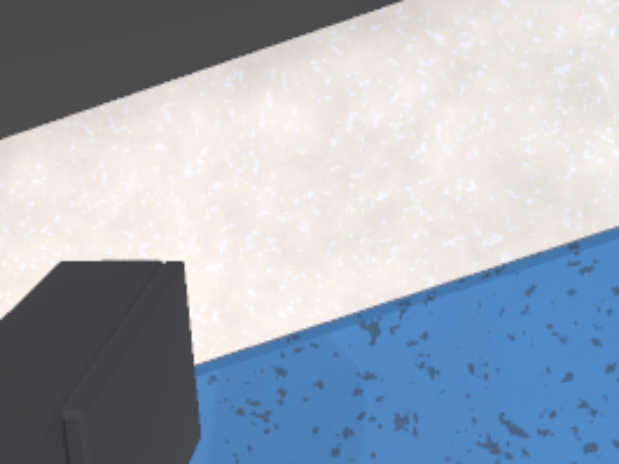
[request] For this image, determine the depth of the spot at pixel (517, 145). [inches]
[reply] approximately 43.3 inches
[request] From this vantage point, how far off is the spot at pixel (421, 423) in inches?
[reply] approximately 11.3 inches
[request] Depth to the spot at pixel (216, 19), please. [inches]
[reply] approximately 39.1 inches
[request] From where this photo was taken, how far away is the spot at pixel (526, 236) in inches?
[reply] approximately 43.4 inches
